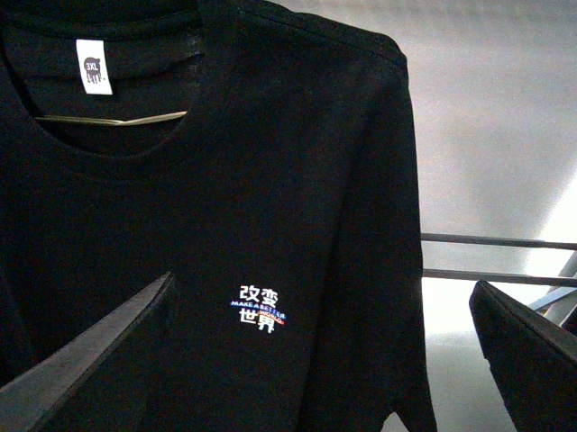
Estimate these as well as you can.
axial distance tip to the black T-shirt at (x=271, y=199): 16 centimetres
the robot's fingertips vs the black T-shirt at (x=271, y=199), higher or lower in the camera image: lower
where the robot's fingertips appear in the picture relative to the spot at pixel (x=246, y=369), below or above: above
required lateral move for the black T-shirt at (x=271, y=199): left
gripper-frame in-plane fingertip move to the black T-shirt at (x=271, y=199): left 2 centimetres, down 5 centimetres
